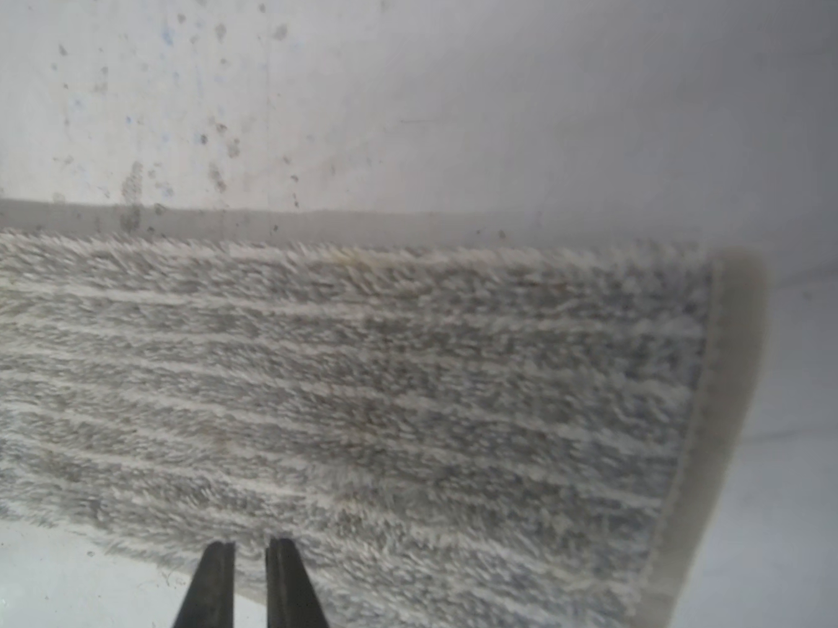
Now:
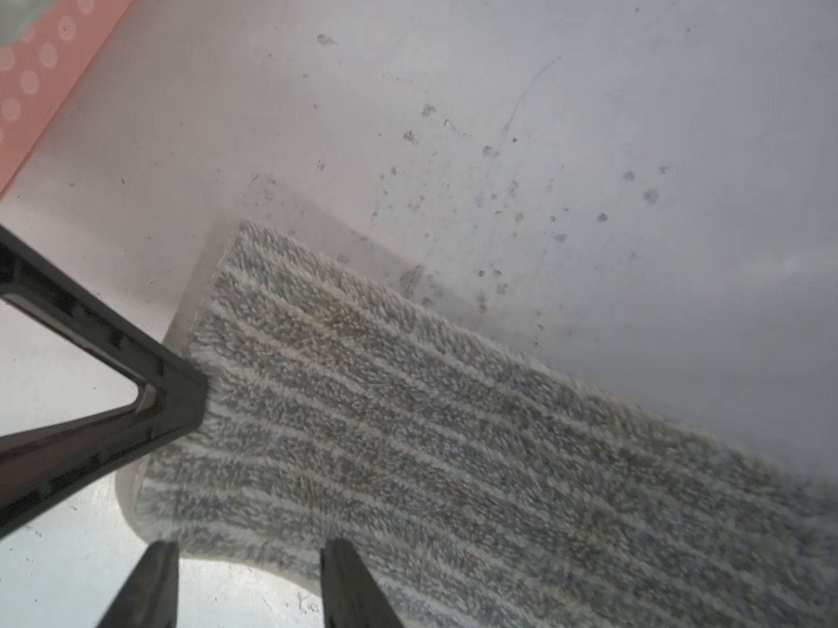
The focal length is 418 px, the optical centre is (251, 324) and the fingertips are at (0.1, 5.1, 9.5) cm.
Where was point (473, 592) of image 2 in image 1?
[260, 532]
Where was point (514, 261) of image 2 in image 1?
[236, 100]
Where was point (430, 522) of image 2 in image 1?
[197, 469]
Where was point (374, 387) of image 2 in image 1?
[79, 348]
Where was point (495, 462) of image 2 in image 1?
[241, 384]
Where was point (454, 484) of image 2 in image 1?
[207, 422]
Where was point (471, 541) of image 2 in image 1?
[248, 477]
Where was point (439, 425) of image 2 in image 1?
[164, 362]
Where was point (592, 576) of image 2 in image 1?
[384, 479]
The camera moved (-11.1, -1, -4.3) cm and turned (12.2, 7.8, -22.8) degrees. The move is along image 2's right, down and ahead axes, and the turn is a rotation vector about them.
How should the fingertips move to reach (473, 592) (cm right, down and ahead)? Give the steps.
Same point in image 1: (260, 532)
Lens distortion: small
With the camera's turn undone = (260, 532) rotated by (-12.2, -7.8, 22.8) degrees = (86, 634)
Parallax in x = 86 - 473 = -387 px
Pixels from centre = 86 - 251 = -165 px
Depth = (focal length × move right - pixels from centre × move ahead) / parallax = (418 × (-11.1) - (-165) × (-4.3)) / (-387) = (-4639.8 - 709.5) / (-387) = -5349.3 / (-387) = 13.8 cm
Right of the camera ≈ 7.4 cm
Down from the camera ≈ 8.3 cm
Offset = (right, down, depth) - fingertips = (7.4, 8.3, 13.8) - (0.1, 5.1, 9.5) = (7.3, 3.2, 4.3) cm
Would closing now pinch that exact spot? no
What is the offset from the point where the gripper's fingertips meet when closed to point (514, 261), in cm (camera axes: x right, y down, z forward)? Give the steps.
Same point in image 1: (236, 100)
Lens distortion: small
With the camera's turn undone = (236, 100) rotated by (-12.2, -7.8, 22.8) degrees = (248, 202)
Parallax in x = 248 - 514 = -266 px
Pixels from centre = 248 - 251 = -3 px
Depth = (focal length × move right - pixels from centre × move ahead) / parallax = (418 × (-11.1) - (-3) × (-4.3)) / (-266) = (-4639.8 - 12.9) / (-266) = -4652.7 / (-266) = 17.5 cm
Right of the camera ≈ 11.1 cm
Down from the camera ≈ -2.5 cm
Offset = (right, down, depth) - fingertips = (11.1, -2.5, 17.5) - (0.1, 5.1, 9.5) = (11.0, -7.6, 8.0) cm
Would closing now pinch that exact spot? no
